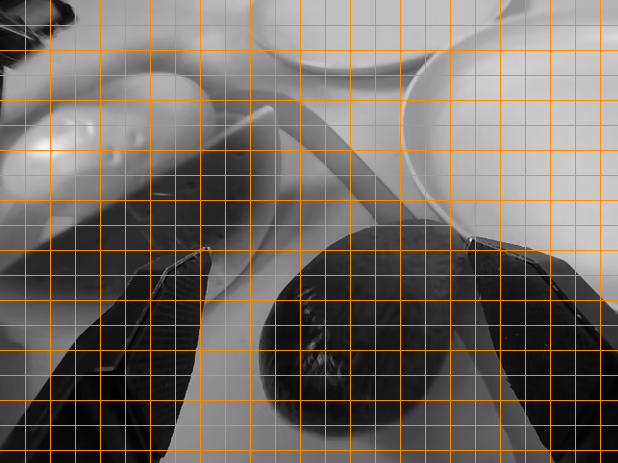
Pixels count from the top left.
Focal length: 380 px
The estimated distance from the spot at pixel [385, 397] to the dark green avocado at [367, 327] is 0.7 in.
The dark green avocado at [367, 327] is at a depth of 3.7 in.
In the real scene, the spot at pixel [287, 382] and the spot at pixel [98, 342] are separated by 1.9 in, point to point.
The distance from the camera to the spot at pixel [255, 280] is 7.0 in.
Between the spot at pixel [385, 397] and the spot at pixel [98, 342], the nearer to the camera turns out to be the spot at pixel [98, 342].
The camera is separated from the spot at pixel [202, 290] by 3.7 in.
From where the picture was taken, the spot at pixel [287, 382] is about 3.8 in away.
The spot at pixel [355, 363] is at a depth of 3.6 in.
